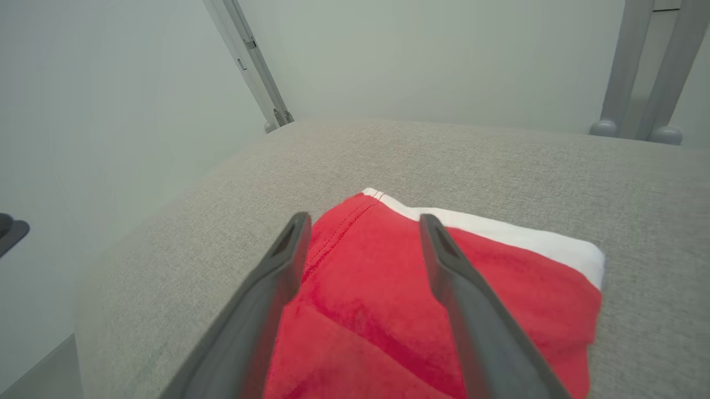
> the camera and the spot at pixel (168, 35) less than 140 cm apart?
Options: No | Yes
Yes
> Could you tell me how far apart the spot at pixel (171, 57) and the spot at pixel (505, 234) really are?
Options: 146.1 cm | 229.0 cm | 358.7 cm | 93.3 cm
93.3 cm
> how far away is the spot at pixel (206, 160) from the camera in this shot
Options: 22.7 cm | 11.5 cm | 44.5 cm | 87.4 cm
87.4 cm
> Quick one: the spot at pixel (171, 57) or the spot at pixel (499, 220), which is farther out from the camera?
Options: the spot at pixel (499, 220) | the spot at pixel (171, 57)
the spot at pixel (171, 57)
